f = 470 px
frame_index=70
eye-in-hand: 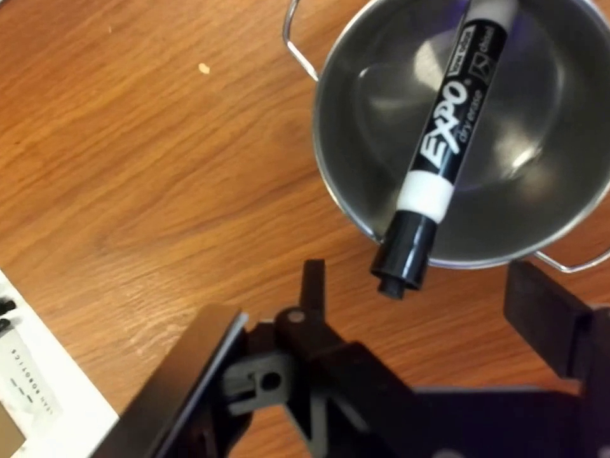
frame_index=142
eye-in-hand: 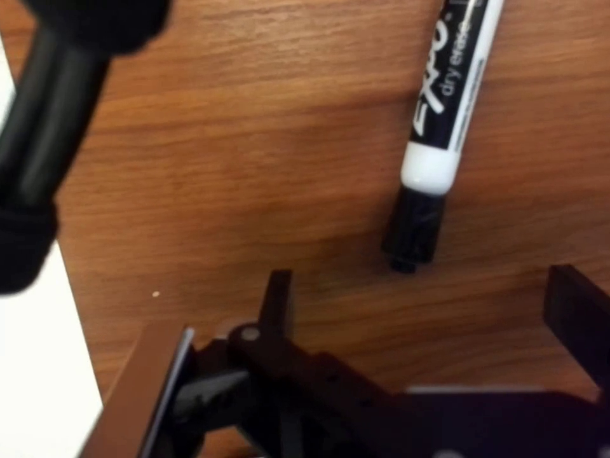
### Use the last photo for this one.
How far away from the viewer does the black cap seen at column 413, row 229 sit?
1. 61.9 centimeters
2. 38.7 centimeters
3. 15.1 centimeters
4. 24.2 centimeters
3

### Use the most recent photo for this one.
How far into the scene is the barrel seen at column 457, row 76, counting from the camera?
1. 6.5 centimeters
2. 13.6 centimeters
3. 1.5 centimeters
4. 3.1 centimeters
2

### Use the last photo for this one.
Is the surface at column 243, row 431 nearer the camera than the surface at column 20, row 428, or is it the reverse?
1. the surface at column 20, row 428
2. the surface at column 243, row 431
2

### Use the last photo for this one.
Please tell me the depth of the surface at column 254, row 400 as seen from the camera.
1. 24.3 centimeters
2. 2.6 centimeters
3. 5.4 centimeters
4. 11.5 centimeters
4

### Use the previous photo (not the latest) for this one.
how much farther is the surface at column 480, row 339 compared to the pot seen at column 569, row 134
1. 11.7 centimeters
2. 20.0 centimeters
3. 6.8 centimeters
3

